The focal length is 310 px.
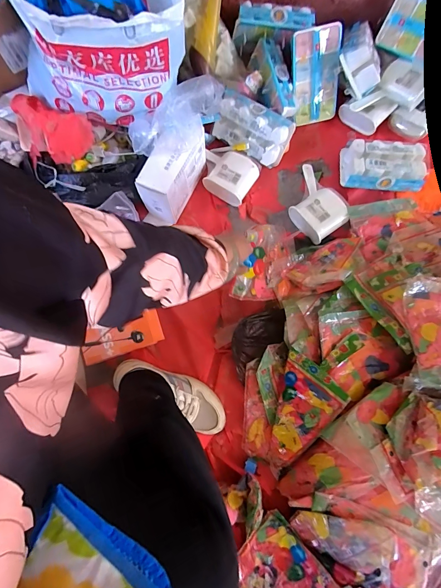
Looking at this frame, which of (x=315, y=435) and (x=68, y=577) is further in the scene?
(x=315, y=435)

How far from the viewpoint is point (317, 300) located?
0.662 metres

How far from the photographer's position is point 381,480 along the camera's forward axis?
21.86 inches

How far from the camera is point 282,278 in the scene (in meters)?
0.679

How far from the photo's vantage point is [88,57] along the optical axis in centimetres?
49.6

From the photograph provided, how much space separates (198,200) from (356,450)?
630mm

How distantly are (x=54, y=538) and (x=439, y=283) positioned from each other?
686mm

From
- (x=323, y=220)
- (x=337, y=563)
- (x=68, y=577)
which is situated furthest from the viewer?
(x=323, y=220)

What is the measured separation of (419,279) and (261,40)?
624 mm

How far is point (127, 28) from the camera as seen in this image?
474 millimetres

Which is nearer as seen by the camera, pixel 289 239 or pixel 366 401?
pixel 366 401

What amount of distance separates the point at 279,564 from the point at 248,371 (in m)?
0.341

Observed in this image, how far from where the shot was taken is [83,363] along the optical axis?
664 mm

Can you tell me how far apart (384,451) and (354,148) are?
64.7 centimetres

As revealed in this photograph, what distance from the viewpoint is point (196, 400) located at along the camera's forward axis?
613 millimetres

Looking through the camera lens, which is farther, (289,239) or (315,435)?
(289,239)

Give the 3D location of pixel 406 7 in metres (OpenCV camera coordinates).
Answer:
(0.406, -0.627, 0.685)

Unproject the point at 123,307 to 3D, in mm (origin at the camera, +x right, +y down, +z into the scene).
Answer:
(-103, 14, 332)

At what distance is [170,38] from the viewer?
513 millimetres

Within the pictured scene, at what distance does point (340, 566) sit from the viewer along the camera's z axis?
53.7 centimetres

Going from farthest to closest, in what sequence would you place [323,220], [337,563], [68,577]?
[323,220] → [337,563] → [68,577]

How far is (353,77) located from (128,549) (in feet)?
2.950

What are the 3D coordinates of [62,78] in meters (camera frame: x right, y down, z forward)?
(-0.271, -0.369, 0.535)
